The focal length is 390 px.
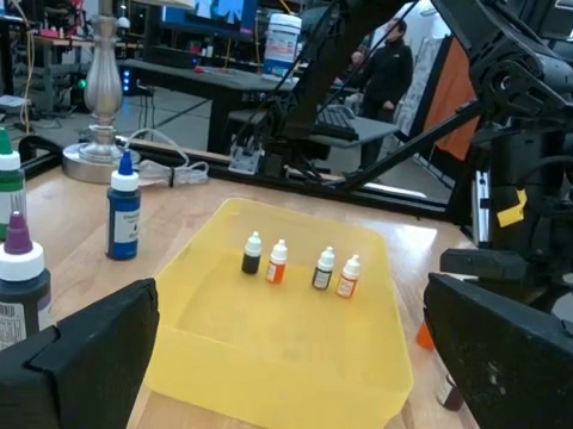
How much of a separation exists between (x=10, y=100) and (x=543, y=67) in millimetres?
4174

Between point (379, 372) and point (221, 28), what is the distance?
1330 mm

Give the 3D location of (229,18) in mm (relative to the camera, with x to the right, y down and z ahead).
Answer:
(-203, -698, 1363)

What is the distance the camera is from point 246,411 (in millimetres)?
254

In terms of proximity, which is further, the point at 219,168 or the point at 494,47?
the point at 219,168

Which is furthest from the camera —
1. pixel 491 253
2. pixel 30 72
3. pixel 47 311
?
pixel 30 72

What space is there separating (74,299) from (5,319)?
116 millimetres

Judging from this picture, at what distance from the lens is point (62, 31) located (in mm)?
3436

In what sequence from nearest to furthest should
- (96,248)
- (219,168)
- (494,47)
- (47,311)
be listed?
(47,311), (494,47), (96,248), (219,168)

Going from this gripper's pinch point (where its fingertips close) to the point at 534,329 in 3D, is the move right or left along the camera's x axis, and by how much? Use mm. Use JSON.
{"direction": "right", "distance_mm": 45}

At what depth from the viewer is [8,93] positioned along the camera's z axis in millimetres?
3505

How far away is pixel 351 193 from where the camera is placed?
29.60 inches

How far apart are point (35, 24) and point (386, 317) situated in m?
4.24

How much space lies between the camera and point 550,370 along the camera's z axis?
6.9cm

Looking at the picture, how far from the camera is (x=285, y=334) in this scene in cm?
35.8

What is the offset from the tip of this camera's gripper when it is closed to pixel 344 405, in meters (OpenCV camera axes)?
(0.035, 0.098, 0.131)

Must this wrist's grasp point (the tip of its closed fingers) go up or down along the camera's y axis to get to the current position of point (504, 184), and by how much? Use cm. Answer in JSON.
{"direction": "up", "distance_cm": 4.7}

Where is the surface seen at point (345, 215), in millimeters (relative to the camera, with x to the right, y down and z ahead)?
(101, 1, 687)

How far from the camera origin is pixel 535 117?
343mm

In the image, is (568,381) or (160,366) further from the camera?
(160,366)

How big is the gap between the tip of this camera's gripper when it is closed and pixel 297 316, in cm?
28.9

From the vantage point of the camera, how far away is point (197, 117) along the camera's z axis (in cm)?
411.3

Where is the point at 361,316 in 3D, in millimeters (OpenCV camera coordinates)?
(77, 107, 410)

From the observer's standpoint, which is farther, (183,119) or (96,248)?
(183,119)

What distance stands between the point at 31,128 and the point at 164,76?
9.472 ft

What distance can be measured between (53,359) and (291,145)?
698mm

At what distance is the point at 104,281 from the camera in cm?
36.7
